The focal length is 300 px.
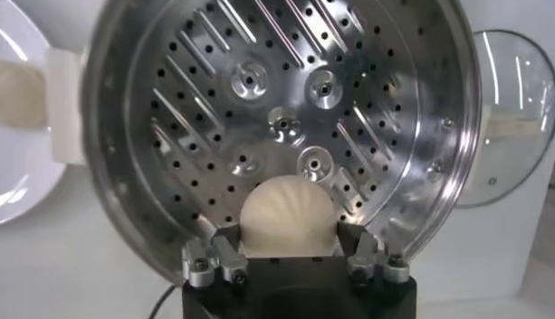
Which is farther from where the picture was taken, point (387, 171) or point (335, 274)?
point (387, 171)

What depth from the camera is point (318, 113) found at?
0.973ft

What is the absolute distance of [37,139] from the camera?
385mm

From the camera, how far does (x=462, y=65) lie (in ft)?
0.762

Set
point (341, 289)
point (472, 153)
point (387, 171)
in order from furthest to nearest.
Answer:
point (387, 171) → point (472, 153) → point (341, 289)

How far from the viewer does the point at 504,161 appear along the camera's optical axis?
1.709 ft

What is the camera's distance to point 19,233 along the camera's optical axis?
41.4 centimetres

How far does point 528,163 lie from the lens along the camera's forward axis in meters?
0.531

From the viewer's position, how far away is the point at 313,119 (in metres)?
0.297

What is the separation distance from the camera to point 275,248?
0.223 meters

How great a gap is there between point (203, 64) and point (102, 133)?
10.4 cm

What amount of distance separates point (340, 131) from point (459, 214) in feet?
1.241

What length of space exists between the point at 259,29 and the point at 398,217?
224 millimetres

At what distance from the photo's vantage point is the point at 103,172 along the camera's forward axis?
0.210 m

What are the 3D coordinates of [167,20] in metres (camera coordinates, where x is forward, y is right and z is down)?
(0.254, -0.093, -0.117)

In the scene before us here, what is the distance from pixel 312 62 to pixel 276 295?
0.218 m

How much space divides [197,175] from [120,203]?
8.3 cm

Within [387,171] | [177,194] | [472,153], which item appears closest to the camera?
[472,153]

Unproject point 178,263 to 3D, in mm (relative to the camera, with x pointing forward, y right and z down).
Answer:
(232, -77, 82)

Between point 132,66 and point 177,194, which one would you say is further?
point 177,194

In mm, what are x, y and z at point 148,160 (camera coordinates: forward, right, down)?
(276, -119, 1)

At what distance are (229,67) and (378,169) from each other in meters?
0.187

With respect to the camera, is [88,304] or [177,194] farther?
[88,304]
